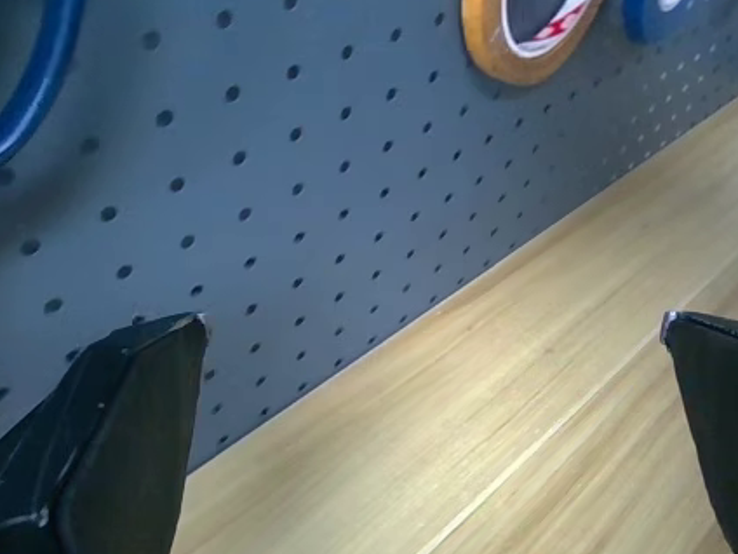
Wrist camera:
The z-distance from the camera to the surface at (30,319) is 0.211 m.
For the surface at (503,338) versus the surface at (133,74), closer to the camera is the surface at (133,74).
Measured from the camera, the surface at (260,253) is 0.269 m away.
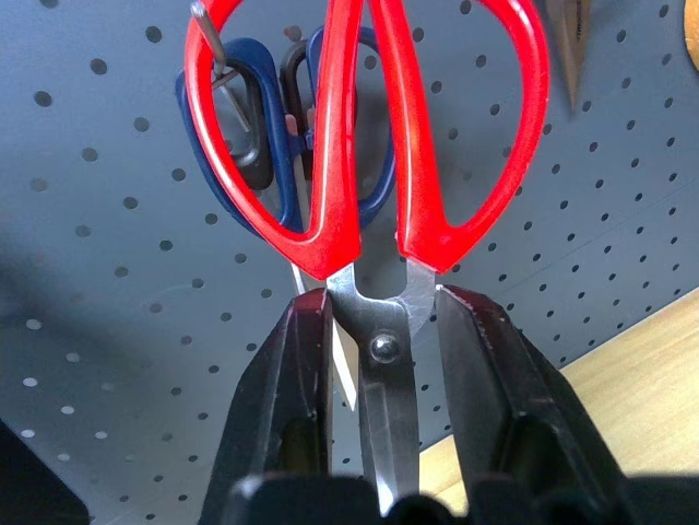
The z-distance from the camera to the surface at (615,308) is 0.298 m.
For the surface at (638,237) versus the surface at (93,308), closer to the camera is the surface at (93,308).
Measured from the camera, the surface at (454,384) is 0.095 m away.
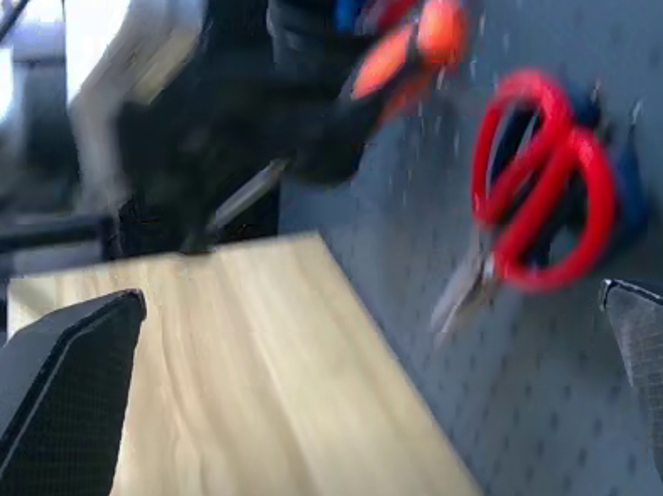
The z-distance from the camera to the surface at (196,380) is 0.494 m.
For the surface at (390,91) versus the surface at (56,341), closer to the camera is the surface at (56,341).
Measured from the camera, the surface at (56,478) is 0.072 m away.
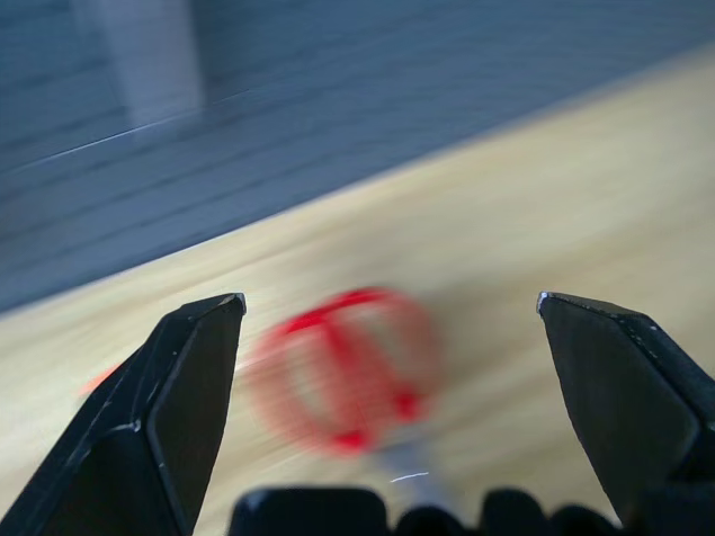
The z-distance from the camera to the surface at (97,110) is 0.202 m.
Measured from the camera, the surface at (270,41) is 0.213 m away.
